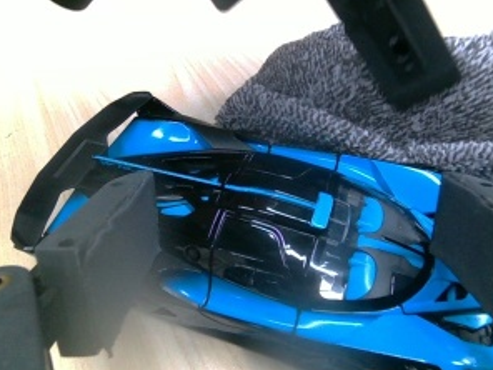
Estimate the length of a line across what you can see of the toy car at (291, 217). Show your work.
Real size ≈ 5.8 cm
Opposite edges: (260, 334), (309, 150)
Size in pixels = sqrt((309 - 260)^2 + (334 - 150)^2) = 190 px
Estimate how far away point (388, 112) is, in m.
0.13
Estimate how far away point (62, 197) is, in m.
0.11
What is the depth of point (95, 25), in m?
0.24
